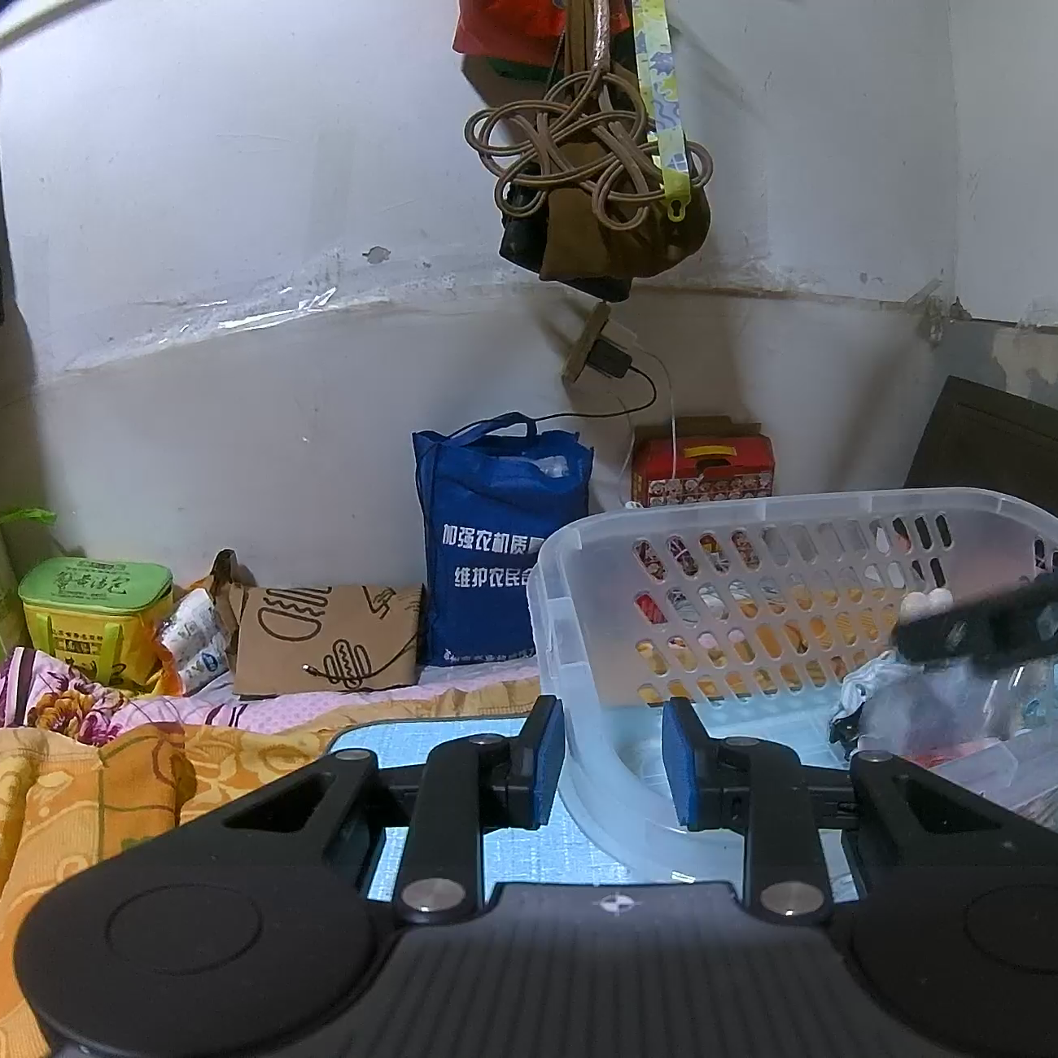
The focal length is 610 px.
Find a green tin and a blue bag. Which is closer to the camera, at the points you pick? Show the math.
Green tin: at (94, 602), depth ≈ 67.1 cm
Blue bag: at (493, 537), depth ≈ 86.6 cm
Compare the depths: 67.1 < 86.6
Closer: green tin
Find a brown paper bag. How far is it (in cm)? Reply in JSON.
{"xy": [326, 643], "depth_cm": 88.7}
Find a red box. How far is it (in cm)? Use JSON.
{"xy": [705, 464], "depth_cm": 106.4}
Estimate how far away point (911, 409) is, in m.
1.22
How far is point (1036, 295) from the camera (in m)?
0.93
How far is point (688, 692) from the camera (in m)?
0.32
